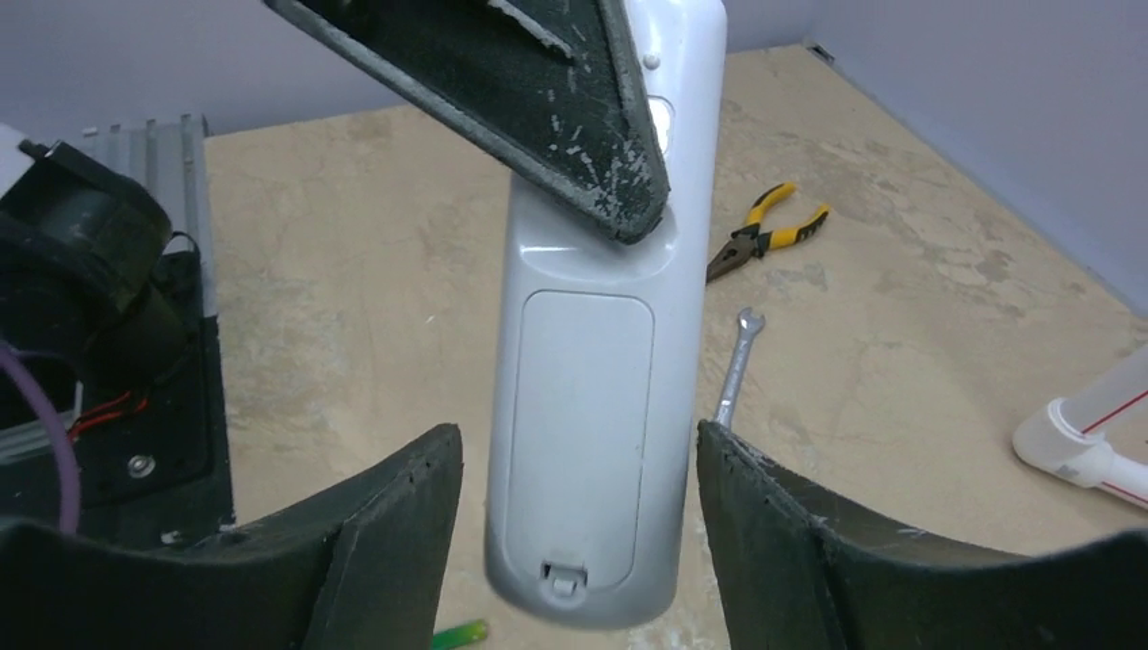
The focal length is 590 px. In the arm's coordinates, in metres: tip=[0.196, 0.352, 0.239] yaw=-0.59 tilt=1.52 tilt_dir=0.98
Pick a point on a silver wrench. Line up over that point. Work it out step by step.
Silver wrench: pixel (731, 373)
Spot straight below the gripper: (577, 436)
Offset right in the image: about 0.121 m
Offset up in the image: about 0.179 m
Image right, in the arm's axes = (cos(yaw), sin(yaw)) = (cos(-0.59), sin(-0.59)) = (0.831, -0.556)
Image up, in the arm's axes = (-sin(yaw), cos(yaw)) = (0.556, 0.831)
Move = offset right * image right + offset up * image up = 0.121 * (0.831, -0.556) + 0.179 * (0.556, 0.831) = (0.200, 0.081) m
New position = tip + move = (0.196, 0.352) + (0.200, 0.081) = (0.396, 0.433) m
Distance to move = sqrt(0.200^2 + 0.081^2) = 0.216 m
Lined up to begin with (within 0.02 m)? 0.216 >= 0.02, so no
